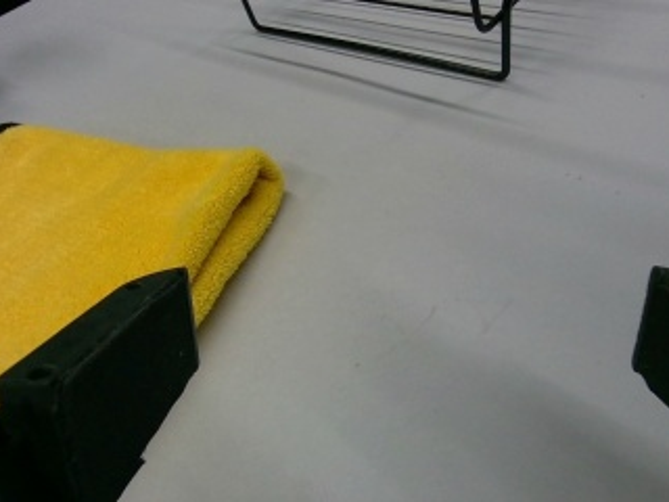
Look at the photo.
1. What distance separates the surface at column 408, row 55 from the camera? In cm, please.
Roughly 25.7 cm from the viewpoint.
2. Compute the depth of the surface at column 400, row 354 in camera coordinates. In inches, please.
The surface at column 400, row 354 sits about 5.9 in away.
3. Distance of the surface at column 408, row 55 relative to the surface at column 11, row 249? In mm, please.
Around 225 mm.
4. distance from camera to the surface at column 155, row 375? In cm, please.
It's 7.8 cm away.
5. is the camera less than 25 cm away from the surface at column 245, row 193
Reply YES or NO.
YES
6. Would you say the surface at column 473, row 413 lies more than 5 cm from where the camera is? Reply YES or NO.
YES
